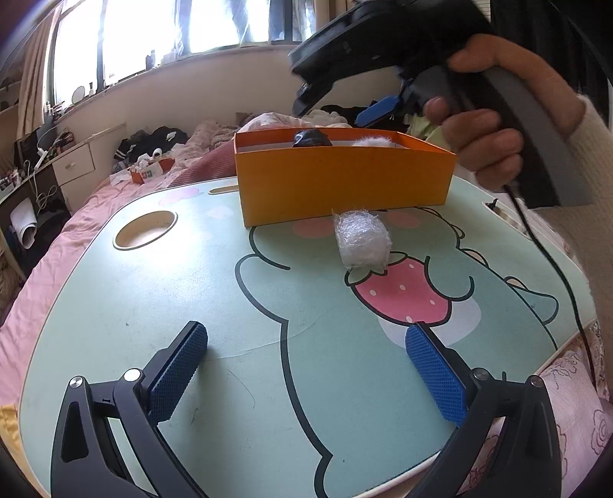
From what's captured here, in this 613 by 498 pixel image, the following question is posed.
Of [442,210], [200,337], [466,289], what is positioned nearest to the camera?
[200,337]

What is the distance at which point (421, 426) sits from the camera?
0.250 feet

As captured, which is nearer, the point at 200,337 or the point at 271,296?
the point at 200,337

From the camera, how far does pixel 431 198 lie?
0.231m

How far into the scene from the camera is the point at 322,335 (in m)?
0.122

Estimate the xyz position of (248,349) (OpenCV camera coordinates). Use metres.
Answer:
(-0.028, 0.049, 0.113)

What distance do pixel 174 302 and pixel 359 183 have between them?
175 millimetres

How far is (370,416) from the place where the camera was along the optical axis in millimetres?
85

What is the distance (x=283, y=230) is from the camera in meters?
0.197

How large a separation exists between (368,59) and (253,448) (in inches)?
8.52

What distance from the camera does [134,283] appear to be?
0.471 feet

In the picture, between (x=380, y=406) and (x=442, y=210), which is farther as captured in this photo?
(x=442, y=210)

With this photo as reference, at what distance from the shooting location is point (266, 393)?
94 millimetres

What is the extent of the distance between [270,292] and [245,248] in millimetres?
51

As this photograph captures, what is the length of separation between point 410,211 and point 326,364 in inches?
7.24

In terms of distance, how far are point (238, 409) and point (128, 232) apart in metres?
0.219

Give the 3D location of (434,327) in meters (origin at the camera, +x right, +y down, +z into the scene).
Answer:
(0.078, 0.042, 0.120)

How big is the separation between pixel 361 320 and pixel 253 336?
61mm

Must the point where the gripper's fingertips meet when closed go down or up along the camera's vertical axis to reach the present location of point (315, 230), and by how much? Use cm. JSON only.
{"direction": "up", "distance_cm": 5.6}

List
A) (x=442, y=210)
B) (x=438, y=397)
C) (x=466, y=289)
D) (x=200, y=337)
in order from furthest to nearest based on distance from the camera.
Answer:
(x=442, y=210) → (x=466, y=289) → (x=200, y=337) → (x=438, y=397)

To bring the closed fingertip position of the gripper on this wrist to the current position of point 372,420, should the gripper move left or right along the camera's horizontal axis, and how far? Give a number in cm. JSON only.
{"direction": "right", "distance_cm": 3.1}

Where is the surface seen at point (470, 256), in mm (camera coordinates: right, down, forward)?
(147, 0, 169)

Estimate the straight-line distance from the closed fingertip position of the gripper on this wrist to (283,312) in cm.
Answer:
1.1

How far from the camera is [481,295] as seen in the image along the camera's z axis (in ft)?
0.441

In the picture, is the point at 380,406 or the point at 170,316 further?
the point at 170,316

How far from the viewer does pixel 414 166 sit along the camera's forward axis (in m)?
0.198

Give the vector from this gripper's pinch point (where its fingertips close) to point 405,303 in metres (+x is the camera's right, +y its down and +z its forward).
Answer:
(0.064, -0.005, 0.005)
